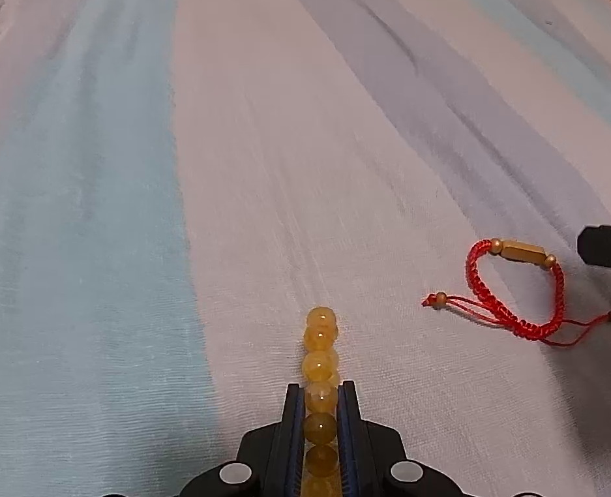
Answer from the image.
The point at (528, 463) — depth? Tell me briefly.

Close to 12.9 cm.

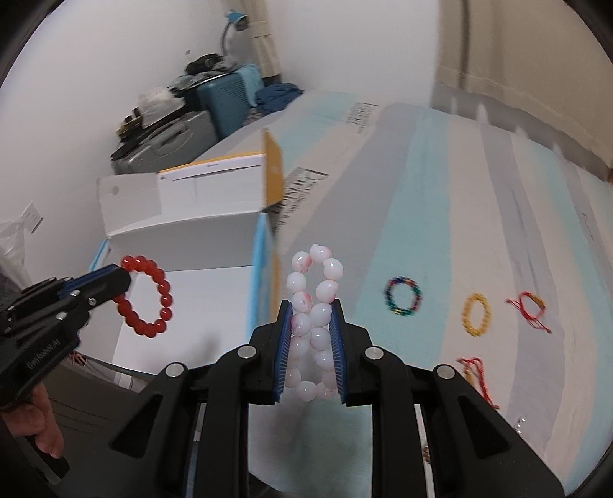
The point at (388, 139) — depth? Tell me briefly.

Close to 72.8 cm.

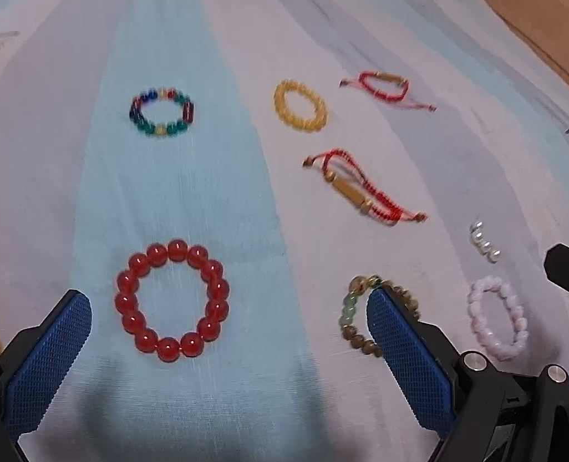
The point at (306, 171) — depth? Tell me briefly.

Close to 27.2 cm.

